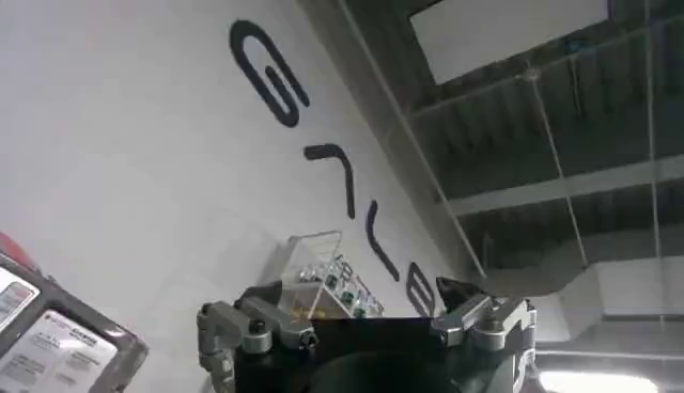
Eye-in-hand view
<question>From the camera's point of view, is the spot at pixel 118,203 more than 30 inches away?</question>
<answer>yes</answer>
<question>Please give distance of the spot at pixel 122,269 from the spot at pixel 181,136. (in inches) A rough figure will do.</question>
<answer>approx. 20 inches</answer>
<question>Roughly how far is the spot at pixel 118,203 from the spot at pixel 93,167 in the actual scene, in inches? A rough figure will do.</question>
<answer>approx. 5 inches</answer>
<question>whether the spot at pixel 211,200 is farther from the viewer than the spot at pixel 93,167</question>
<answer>yes</answer>
